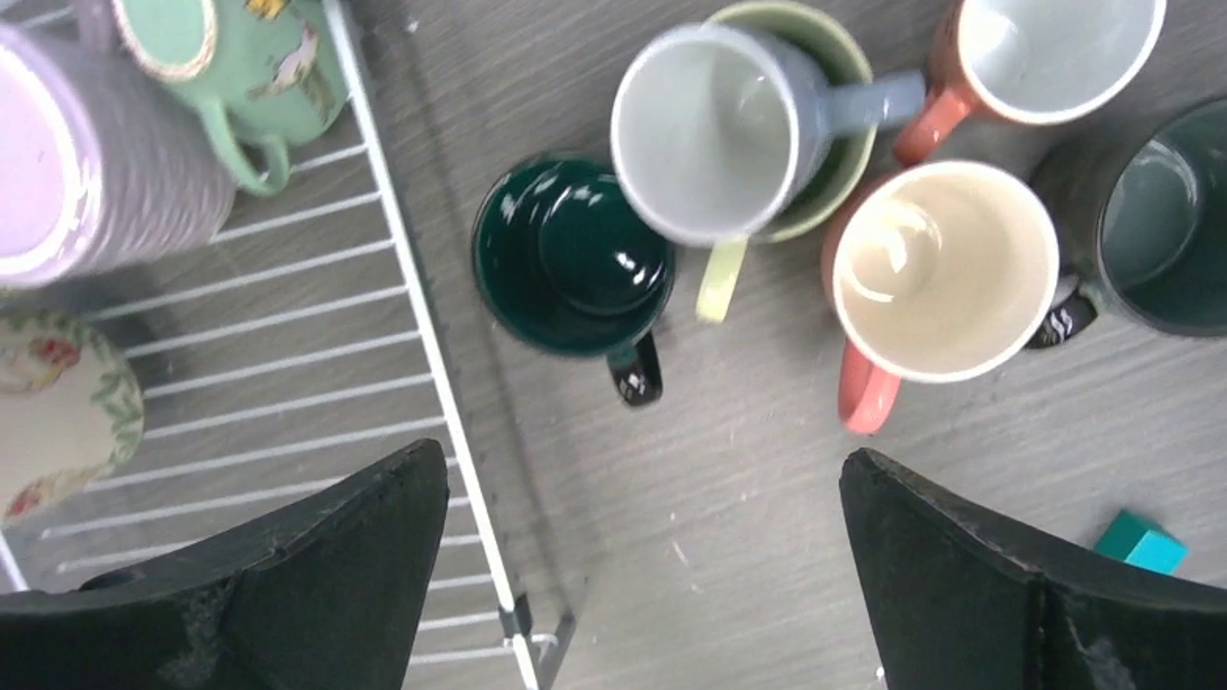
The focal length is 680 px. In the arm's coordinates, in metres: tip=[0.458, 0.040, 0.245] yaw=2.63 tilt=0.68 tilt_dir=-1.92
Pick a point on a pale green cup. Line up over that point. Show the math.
Pale green cup: pixel (237, 52)
Spot straight below the gripper: (702, 327)
Gap right in the image: about -0.182 m
Gap up in the image: about 0.122 m
Image right, in the arm's axes = (cos(yaw), sin(yaw)) = (cos(2.63), sin(2.63)) = (-0.872, 0.490)
Image up, in the arm's axes = (-sin(yaw), cos(yaw)) = (-0.490, -0.872)
Move = gap right * image right + gap up * image up = -0.182 * (-0.872, 0.490) + 0.122 * (-0.490, -0.872) = (0.099, -0.196) m
New position = tip + move = (0.458, 0.040) + (0.099, -0.196) = (0.557, -0.156) m
Distance to move = sqrt(0.099^2 + (-0.196)^2) = 0.220 m
Lined up already (within 0.02 m)? 0.220 >= 0.02, so no
